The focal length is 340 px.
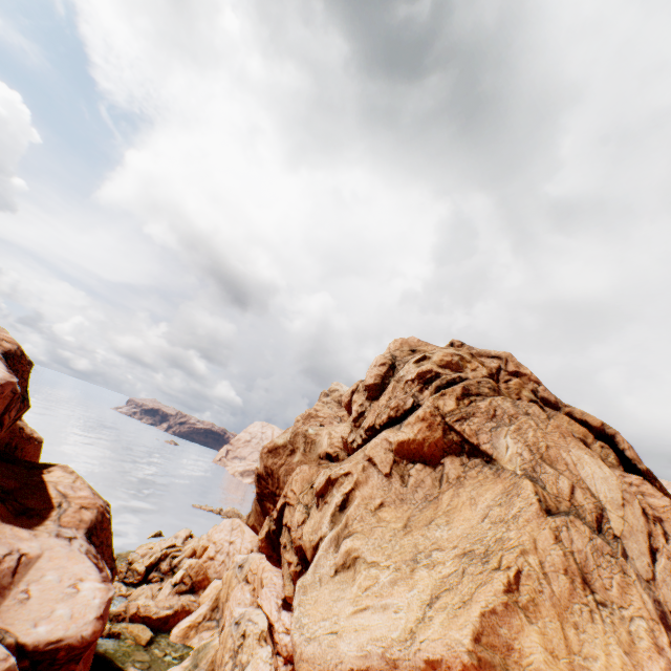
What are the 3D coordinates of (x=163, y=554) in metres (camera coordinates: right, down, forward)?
(-24.06, 30.50, 46.81)

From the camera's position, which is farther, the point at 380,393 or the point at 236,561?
the point at 236,561

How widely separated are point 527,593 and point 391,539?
6449mm

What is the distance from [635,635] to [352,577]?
1265 cm

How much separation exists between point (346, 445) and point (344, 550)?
1048 centimetres

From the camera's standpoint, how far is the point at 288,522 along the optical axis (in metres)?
23.6

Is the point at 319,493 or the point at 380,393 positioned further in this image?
the point at 380,393

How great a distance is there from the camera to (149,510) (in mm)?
73812

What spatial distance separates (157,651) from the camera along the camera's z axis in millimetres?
33031

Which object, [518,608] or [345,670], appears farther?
[518,608]

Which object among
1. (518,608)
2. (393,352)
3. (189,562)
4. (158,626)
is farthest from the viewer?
(189,562)

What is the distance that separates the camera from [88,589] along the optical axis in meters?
18.6

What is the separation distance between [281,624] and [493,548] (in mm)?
17527

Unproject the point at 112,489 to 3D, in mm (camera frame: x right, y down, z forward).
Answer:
(-51963, 35824, 78250)

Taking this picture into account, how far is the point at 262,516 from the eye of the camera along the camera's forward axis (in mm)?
40406

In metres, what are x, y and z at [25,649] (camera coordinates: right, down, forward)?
(-14.19, 14.38, 15.37)

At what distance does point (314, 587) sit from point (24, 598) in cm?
1456

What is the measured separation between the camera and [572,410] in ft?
98.6

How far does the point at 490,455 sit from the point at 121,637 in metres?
39.6

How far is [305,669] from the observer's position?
44.8ft

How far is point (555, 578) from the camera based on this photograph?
15.7 meters

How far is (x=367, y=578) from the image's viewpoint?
1647 centimetres

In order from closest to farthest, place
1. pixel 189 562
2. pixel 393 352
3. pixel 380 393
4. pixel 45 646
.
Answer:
pixel 45 646 → pixel 380 393 → pixel 393 352 → pixel 189 562
